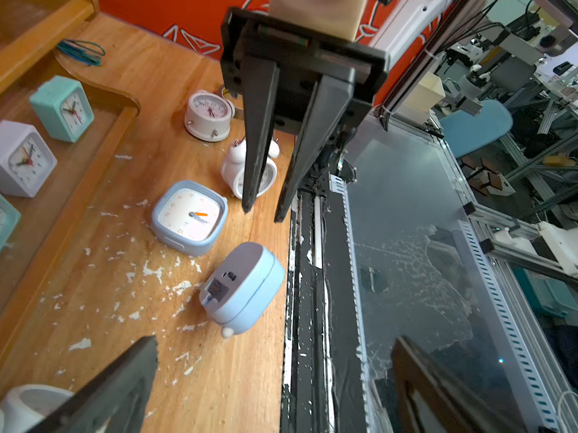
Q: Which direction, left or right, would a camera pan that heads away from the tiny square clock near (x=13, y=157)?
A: Right.
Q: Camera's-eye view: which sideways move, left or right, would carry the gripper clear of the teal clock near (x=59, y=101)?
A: Right.
